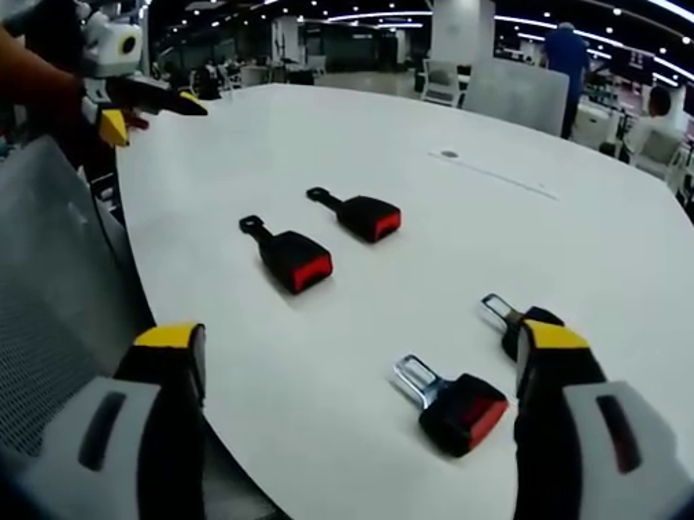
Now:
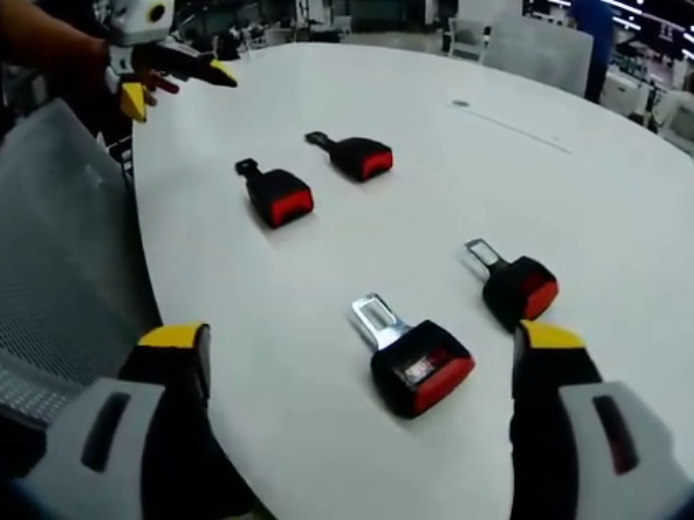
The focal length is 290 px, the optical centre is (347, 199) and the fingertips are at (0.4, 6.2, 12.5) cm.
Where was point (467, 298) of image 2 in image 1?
[488, 348]
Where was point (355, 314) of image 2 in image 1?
[398, 376]
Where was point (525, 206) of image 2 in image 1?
[525, 257]
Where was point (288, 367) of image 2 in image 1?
[338, 429]
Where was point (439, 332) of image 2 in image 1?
[479, 383]
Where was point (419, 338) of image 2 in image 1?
[462, 390]
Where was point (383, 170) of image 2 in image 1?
[392, 230]
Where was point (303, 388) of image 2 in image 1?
[356, 447]
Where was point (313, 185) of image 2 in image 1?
[330, 249]
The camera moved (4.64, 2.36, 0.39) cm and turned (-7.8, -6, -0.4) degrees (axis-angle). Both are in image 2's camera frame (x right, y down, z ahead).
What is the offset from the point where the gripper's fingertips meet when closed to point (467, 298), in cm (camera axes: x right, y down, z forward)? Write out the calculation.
In image 1: (488, 348)
Lens distortion: too large to triangulate
Depth by eye: about 19.5 cm
Right of the camera: about 8.9 cm
Down from the camera: about 7.4 cm
Offset = (right, down, depth) - fingertips = (8.9, 7.4, 19.5) - (0.4, 6.2, 12.5) = (8.5, 1.2, 7.0) cm
Would closing now pinch that exact spot? no
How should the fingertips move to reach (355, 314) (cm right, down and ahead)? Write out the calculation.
In image 1: (398, 376)
Lens distortion: too large to triangulate
Depth by eye: about 18.3 cm
Right of the camera: about 0.5 cm
Down from the camera: about 7.7 cm
Offset = (right, down, depth) - fingertips = (0.5, 7.7, 18.3) - (0.4, 6.2, 12.5) = (0.1, 1.5, 5.8) cm
Would closing now pinch that exact spot? no
